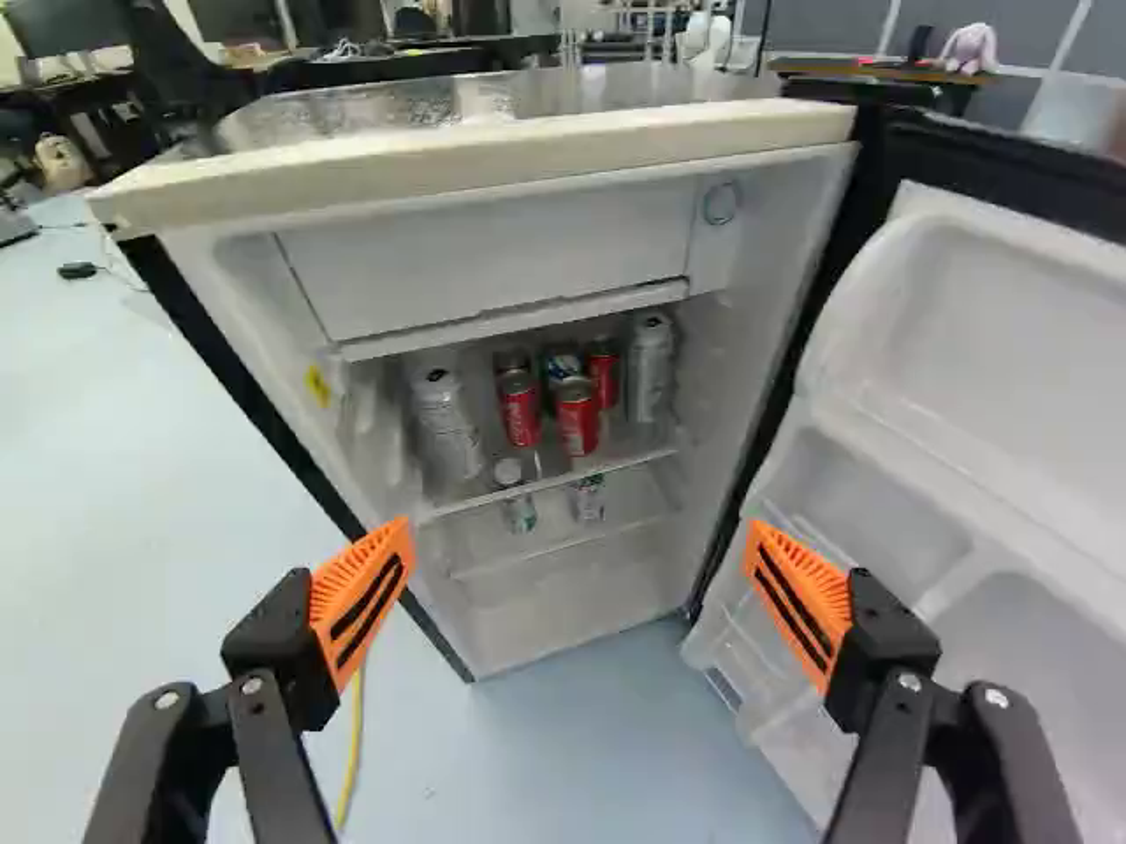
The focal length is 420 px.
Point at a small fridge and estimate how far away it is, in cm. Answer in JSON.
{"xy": [885, 291], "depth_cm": 27.6}
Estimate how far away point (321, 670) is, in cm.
11.6
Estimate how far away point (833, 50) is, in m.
2.366
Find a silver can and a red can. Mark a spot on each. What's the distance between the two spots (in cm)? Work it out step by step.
Silver can: at (651, 334), depth ≈ 53.8 cm
Red can: at (576, 405), depth ≈ 53.5 cm
Offset in the image plane ≈ 13.3 cm
Depth offset = 53.8 - 53.5 = 0.3 cm
Straight-line distance = √(offset in the image plane² + depth offset²) = √(13.3² + 0.3²) = 13.3 cm
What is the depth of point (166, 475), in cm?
111.6
